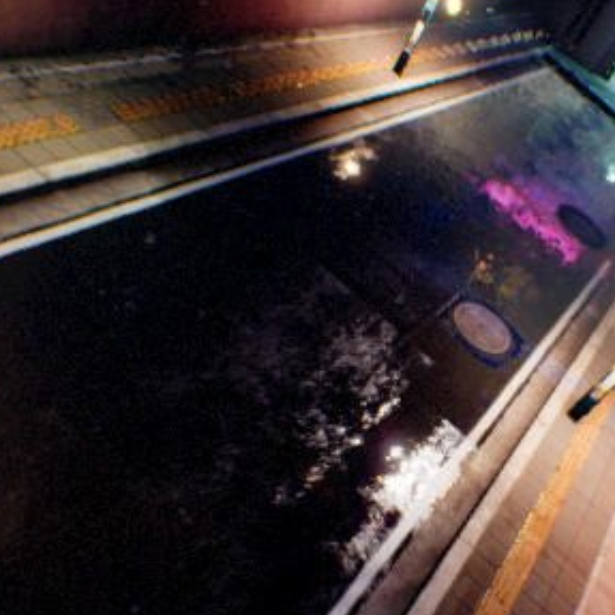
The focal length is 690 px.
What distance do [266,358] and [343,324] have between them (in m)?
1.44

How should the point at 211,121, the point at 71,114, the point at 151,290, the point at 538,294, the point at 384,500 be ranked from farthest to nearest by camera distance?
the point at 538,294
the point at 211,121
the point at 71,114
the point at 151,290
the point at 384,500

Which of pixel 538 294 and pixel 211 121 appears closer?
pixel 211 121

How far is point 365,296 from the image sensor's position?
398 inches

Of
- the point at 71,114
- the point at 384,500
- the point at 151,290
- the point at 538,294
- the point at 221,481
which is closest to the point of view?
the point at 221,481

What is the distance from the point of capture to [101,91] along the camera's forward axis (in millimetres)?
10673

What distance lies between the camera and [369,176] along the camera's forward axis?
494 inches

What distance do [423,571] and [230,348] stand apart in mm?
3429

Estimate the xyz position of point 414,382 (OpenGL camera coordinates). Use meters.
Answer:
(1.49, -1.04, -9.23)

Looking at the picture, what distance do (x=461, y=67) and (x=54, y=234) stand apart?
12.4 m

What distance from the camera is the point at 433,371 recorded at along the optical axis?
9541 millimetres

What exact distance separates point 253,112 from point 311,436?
6118 mm

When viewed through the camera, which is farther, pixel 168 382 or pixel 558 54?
pixel 558 54

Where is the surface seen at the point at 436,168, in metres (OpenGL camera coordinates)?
(2.64, 2.70, -13.86)

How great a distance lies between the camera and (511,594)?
7029mm

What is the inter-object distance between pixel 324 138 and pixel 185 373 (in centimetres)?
631

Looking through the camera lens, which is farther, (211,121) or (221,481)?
(211,121)

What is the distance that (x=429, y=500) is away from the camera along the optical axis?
310 inches

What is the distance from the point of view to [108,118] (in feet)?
33.7

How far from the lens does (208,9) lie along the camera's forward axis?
1239 cm

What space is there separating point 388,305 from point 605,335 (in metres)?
4.47

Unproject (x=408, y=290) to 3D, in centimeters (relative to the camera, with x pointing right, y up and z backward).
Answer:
(161, 23, -1065)

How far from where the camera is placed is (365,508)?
24.5 feet
